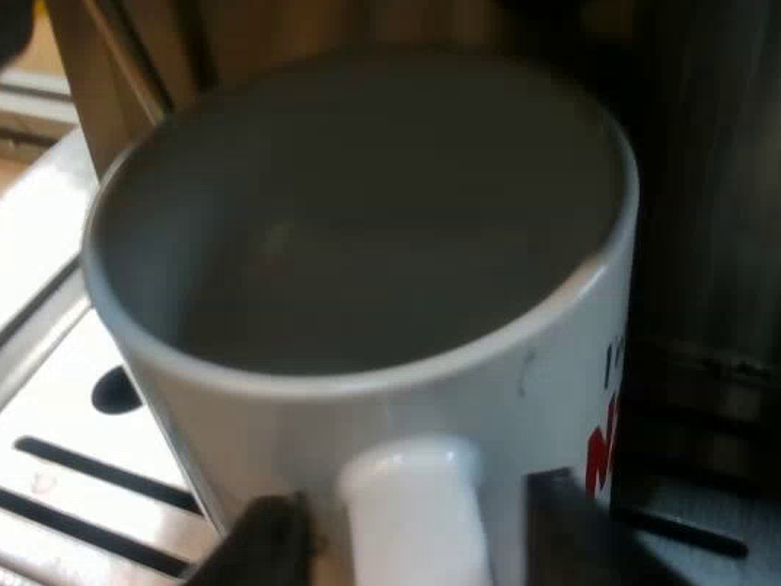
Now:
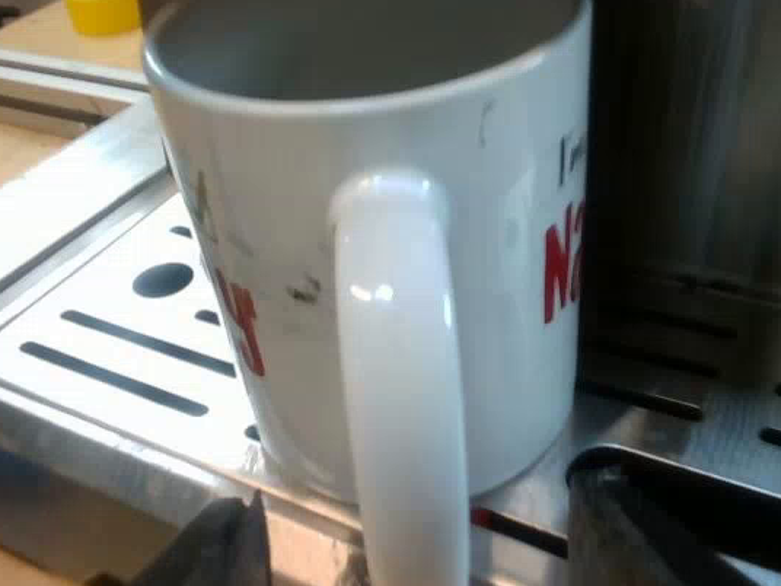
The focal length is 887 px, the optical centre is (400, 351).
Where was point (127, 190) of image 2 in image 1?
[68, 260]
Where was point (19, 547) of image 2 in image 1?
out of view
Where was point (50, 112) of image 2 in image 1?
out of view
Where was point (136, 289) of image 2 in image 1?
[95, 401]
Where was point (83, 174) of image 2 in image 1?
[20, 238]
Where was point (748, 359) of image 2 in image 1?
out of view
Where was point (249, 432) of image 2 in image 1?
out of view
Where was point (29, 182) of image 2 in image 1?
out of view
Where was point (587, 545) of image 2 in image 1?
on the gripper
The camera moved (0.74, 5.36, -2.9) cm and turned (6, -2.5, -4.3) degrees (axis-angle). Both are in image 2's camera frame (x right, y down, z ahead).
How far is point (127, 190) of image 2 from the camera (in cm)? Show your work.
In image 1: (68, 260)
Lens distortion: small
With the camera's turn undone = (68, 260) rotated by (-6, 2.5, 4.3) degrees = (118, 331)
Parallax in y = 331 − 190 = 141 px
Pixels from centre = 331 − 351 = -20 px
Depth = (focal length × move down − pixels from centre × move ahead) ÷ parallax = (887 × 5.36 − (-20) × (-2.9)) ÷ 141 = (4754.32 − 58) ÷ 141 = 4696.32 ÷ 141 = 33.3 cm
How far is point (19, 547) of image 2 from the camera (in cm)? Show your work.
In image 1: out of view, so can't triangulate
Depth by eye ≈ 25.5 cm
